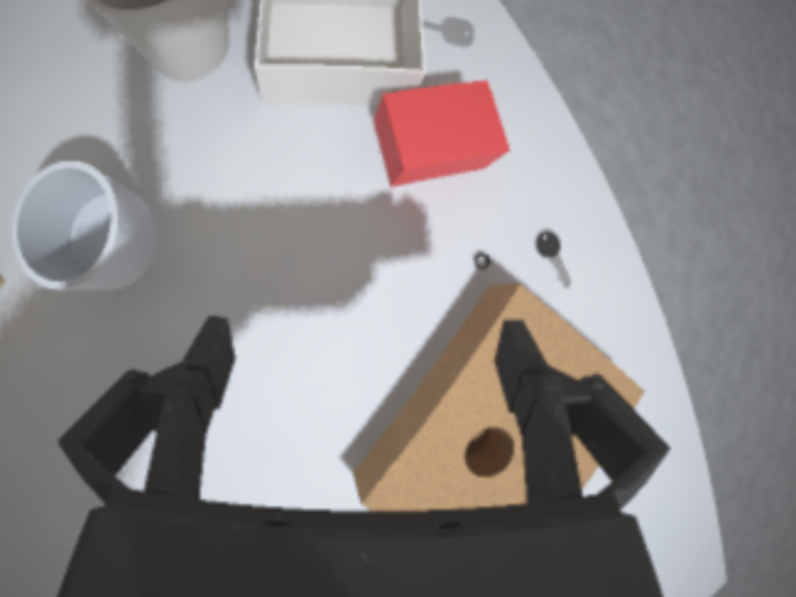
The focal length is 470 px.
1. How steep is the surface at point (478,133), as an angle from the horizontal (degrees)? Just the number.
0
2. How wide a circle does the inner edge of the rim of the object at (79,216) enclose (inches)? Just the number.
2.3
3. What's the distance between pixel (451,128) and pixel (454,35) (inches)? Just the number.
3.9
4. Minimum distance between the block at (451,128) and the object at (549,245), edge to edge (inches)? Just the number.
2.2
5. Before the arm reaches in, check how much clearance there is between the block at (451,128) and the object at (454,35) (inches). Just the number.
1.8
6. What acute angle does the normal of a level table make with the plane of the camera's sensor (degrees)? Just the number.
79
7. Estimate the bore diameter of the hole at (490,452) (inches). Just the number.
1.2
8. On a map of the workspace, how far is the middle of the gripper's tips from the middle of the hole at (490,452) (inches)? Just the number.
4.2
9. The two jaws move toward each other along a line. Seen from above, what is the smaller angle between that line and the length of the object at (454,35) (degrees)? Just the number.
9
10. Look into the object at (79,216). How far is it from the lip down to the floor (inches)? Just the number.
2.4
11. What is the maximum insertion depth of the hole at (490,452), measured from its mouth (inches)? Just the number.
1.5
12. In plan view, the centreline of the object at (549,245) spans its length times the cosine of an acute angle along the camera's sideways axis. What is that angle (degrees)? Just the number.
54
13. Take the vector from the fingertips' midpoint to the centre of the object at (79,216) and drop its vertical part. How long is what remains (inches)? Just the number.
6.0
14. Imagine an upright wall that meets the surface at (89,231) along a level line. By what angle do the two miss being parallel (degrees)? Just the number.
90
